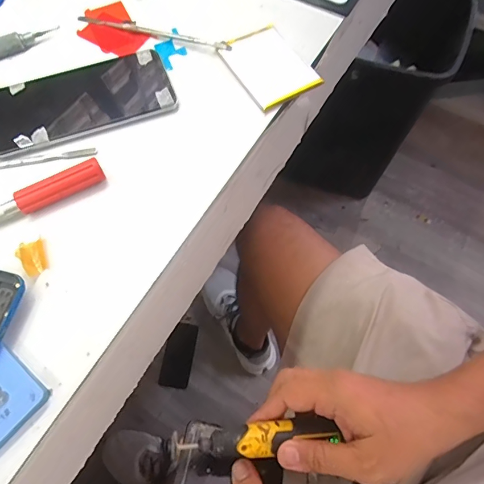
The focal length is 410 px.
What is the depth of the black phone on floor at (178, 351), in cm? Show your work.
Endpoints: (185, 322), (171, 387)
Physical size: about 16.3 cm
Size in the image = sqrt((185 - 171)^2 + (387 - 322)^2) = 66 px
Depth = focal length * physical size / size in the image = 410 * 16.3 / 66 = 101.3 cm
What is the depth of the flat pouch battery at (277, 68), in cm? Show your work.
Endpoints: (245, 35), (294, 97)
Physical size: about 7.3 cm
Size in the image = sqrt((294 - 245)^2 + (97 - 35)^2) = 79 px
Depth = focal length * physical size / size in the image = 410 * 7.3 / 79 = 37.9 cm
